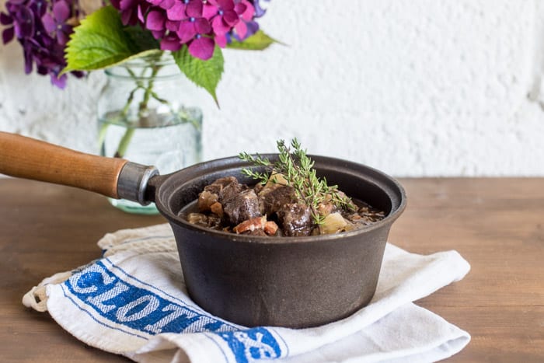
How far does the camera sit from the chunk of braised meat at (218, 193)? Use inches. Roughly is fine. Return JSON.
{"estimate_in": 32}
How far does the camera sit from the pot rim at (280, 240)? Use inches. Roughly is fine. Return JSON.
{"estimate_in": 28}
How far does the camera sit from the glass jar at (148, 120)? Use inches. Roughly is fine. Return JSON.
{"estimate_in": 39}
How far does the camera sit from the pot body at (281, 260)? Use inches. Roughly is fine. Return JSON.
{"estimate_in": 29}
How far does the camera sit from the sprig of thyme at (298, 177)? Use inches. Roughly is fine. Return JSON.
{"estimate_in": 31}
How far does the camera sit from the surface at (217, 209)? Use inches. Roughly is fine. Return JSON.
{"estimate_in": 31}
